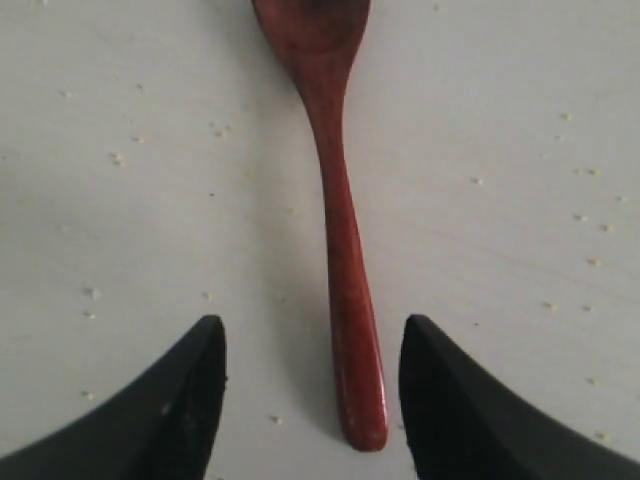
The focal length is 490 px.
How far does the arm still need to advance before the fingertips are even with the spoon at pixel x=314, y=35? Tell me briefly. Still 7.0 centimetres.
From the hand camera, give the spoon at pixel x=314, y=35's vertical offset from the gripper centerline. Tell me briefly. Offset is 7.1 centimetres up.
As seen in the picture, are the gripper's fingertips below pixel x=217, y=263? Yes.
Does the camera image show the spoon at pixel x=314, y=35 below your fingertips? No.
